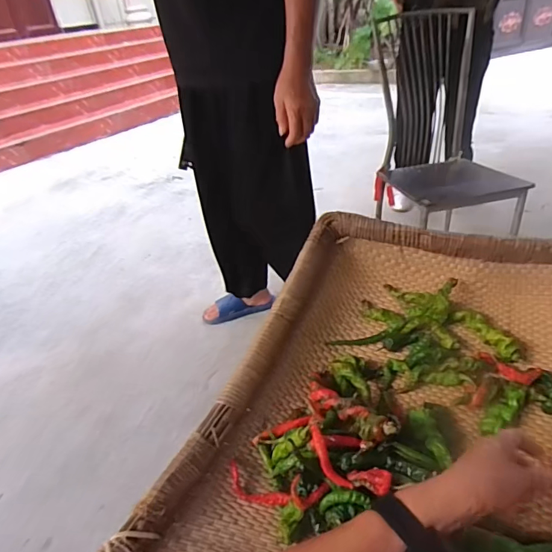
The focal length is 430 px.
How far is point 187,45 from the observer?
99.0cm

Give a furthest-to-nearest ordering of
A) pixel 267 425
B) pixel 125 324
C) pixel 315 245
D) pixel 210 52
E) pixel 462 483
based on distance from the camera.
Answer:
pixel 125 324 > pixel 210 52 > pixel 315 245 > pixel 267 425 > pixel 462 483

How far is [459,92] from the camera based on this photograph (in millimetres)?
1564

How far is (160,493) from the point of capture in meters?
0.481

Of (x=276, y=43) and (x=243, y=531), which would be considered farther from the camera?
(x=276, y=43)

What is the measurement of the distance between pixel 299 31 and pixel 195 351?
1006 millimetres

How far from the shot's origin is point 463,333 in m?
0.706

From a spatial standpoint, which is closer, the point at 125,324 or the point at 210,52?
the point at 210,52

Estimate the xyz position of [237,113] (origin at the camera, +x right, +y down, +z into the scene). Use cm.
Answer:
(-9.3, -39.0, 104.5)

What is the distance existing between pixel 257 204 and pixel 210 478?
2.552ft

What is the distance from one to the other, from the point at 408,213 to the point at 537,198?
66.1 centimetres

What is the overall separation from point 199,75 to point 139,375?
90.3 centimetres

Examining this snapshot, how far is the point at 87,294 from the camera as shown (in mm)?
1750

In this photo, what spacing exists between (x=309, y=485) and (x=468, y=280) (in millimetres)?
435

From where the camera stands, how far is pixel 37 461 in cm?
109.2

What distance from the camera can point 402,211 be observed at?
2.233m

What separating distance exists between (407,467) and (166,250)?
1.738 m

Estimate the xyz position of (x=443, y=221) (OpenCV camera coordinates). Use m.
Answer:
(0.710, -0.231, 1.826)

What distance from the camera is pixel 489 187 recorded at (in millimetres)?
1352

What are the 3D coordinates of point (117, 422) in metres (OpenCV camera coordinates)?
(-0.446, 0.412, 1.209)

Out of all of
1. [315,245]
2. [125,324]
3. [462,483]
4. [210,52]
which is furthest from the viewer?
[125,324]

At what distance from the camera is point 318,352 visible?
0.691 m

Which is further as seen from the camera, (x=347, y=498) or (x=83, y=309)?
(x=83, y=309)
